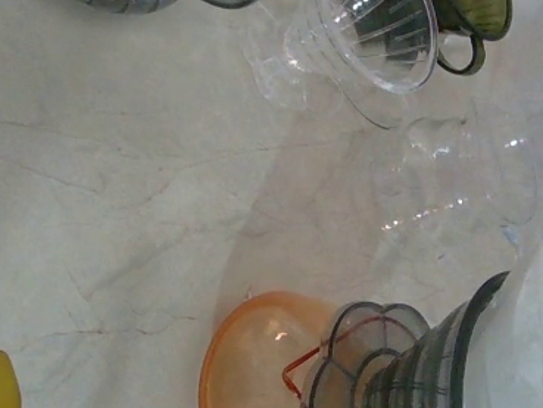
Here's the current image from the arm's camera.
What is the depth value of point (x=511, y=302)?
6.9 in or so.
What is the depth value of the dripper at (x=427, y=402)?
8.0 in or so.
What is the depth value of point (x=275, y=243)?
14.1 in or so.
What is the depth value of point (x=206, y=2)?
13.9 in or so.
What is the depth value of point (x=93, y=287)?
11.1 in or so.
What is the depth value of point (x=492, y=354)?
7.0 in or so.
